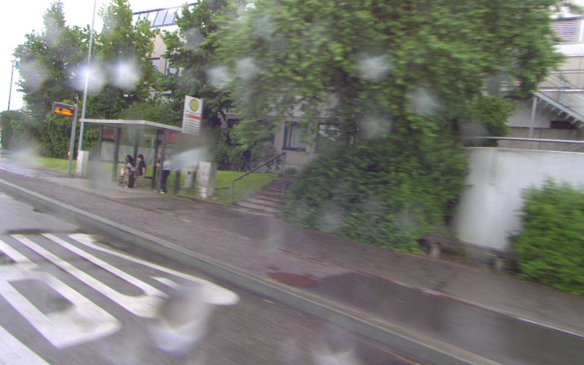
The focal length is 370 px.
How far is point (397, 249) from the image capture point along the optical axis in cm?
885

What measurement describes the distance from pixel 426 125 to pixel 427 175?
4.40ft

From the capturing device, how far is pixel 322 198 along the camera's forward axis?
32.8 ft

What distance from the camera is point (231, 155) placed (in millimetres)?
20746

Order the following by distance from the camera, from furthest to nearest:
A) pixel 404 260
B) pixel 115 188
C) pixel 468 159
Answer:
pixel 115 188 > pixel 468 159 > pixel 404 260

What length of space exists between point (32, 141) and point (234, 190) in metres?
28.3

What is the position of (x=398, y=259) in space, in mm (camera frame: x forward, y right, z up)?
(8637, 2465, -1709)

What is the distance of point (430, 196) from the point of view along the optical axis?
906 cm

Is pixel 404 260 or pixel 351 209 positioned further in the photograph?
pixel 351 209

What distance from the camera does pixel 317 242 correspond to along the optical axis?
8.32 m

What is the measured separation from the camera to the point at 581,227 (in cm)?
697

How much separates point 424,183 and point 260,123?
4538 millimetres

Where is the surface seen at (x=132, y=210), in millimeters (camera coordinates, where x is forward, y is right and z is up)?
(9087, -3941, -664)

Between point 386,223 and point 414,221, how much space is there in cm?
65

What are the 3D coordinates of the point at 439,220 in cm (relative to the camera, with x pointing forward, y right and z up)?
(977, 383, -95)

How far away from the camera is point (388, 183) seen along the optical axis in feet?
29.8

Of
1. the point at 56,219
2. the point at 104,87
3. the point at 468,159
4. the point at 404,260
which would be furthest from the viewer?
the point at 104,87

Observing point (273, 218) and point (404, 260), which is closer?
point (404, 260)

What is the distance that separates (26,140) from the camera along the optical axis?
32.7 m

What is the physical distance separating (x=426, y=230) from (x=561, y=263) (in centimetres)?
267

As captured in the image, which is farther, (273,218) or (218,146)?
(218,146)

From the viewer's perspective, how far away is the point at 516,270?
8150mm

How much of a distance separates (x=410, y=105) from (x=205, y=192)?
25.1 feet
